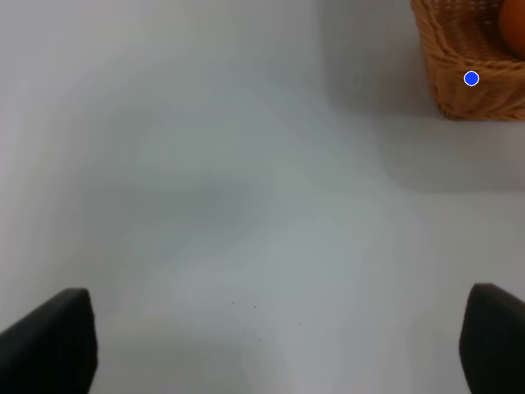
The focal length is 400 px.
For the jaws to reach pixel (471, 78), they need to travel 7.2 inches to the right, 1.3 inches up and 10.7 inches forward.
